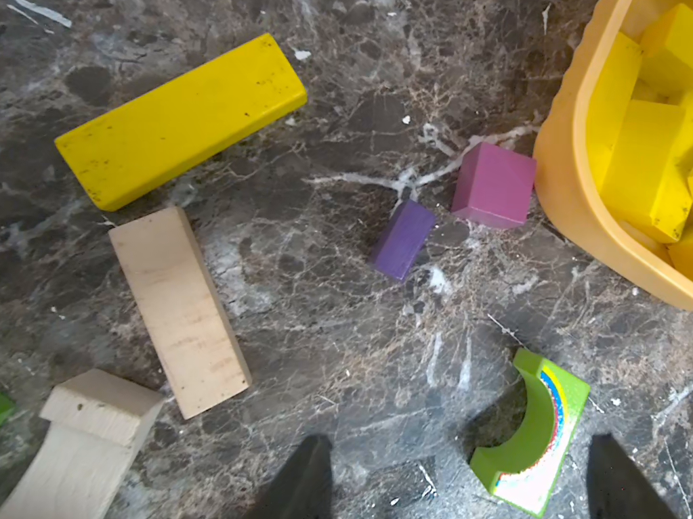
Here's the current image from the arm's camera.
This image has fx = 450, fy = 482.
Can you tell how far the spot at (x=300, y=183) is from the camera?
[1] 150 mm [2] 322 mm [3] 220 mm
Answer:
3
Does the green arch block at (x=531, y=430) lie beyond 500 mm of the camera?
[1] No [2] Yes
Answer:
1
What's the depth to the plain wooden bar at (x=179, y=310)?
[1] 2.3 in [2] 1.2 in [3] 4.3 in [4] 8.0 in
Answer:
4
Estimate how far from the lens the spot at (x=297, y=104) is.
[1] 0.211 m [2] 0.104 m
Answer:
1
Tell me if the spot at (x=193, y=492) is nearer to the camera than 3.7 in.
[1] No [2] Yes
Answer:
1
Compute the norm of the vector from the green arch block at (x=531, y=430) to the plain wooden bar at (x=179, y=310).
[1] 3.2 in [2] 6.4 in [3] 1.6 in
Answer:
2
